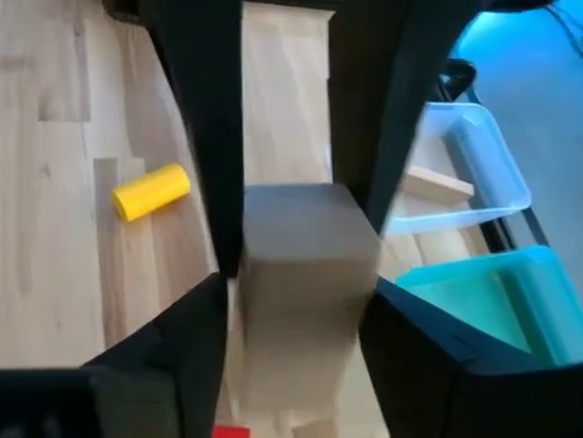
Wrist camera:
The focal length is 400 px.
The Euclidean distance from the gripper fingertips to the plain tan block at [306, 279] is 2.4 cm.
